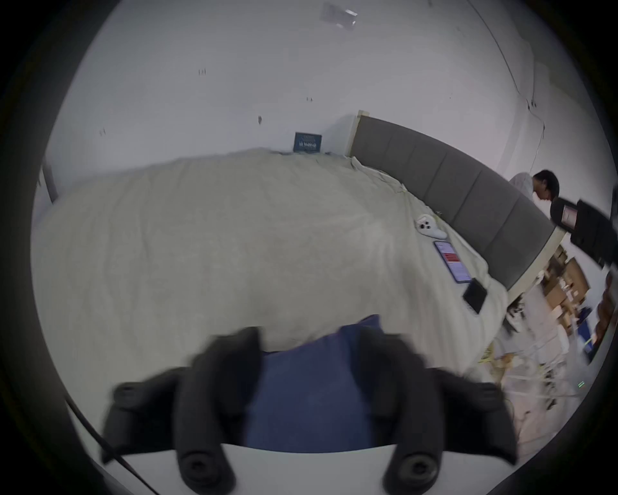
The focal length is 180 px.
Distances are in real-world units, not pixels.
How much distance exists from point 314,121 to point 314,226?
875 mm

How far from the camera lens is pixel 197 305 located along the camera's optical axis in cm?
24.2

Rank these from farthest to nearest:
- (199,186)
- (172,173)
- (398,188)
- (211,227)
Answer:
(398,188), (172,173), (199,186), (211,227)

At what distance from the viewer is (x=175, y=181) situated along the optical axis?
50.6 cm

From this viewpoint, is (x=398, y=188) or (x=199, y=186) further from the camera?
(x=398, y=188)

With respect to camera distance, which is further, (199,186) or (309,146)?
(309,146)

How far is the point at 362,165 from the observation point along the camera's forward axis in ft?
2.841

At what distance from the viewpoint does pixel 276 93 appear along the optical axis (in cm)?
74.7

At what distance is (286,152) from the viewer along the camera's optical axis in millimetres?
931

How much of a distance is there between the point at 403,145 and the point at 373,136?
0.229 meters

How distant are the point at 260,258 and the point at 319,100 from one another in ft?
3.416

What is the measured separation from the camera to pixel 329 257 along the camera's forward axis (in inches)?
14.63

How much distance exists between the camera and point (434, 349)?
25.2 centimetres

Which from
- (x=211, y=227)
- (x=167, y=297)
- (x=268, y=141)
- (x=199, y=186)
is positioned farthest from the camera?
(x=268, y=141)

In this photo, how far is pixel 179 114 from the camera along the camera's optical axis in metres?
0.612

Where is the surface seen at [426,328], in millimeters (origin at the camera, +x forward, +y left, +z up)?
(282, -224, -155)

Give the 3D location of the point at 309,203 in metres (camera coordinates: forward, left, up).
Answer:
(0.511, 0.000, 0.128)

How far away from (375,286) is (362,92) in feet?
4.025

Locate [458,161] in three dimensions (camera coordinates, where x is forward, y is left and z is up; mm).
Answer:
(466, -538, 312)

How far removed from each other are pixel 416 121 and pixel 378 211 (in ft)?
4.283

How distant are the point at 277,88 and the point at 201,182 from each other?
0.701 metres

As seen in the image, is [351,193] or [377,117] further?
[377,117]

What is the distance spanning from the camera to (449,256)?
457mm
